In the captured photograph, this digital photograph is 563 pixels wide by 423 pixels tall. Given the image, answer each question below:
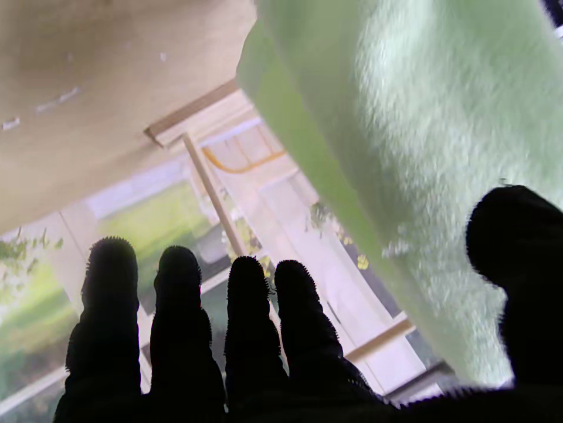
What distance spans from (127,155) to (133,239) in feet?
0.48

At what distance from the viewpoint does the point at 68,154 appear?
351mm

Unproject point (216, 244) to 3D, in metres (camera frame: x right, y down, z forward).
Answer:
(-0.110, 0.055, 0.535)

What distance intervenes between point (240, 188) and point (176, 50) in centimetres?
30.6

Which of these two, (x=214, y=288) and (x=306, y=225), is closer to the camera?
(x=214, y=288)

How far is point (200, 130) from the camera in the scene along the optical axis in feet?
1.48

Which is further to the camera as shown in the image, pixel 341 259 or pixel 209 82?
pixel 341 259

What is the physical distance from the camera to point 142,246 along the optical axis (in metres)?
0.51

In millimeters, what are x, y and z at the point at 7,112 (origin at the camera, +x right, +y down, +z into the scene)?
(-218, -79, 245)

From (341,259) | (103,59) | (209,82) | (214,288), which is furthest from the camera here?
(341,259)

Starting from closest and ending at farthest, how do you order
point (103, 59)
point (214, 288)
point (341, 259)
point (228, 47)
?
point (103, 59) < point (228, 47) < point (214, 288) < point (341, 259)

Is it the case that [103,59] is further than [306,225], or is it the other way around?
[306,225]

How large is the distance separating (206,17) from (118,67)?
0.09 m

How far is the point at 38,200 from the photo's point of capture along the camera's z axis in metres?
0.42

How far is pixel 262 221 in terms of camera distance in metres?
0.56

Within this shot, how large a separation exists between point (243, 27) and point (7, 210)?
37.0 cm

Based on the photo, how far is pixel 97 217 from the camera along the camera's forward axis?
1.676 ft

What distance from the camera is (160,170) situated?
1.821 ft

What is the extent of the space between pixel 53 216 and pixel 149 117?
0.874ft

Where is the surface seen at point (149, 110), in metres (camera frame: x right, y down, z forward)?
(-0.149, -0.114, 0.358)

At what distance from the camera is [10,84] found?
0.22m

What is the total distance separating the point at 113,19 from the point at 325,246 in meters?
0.45

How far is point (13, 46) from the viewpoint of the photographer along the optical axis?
0.20 meters
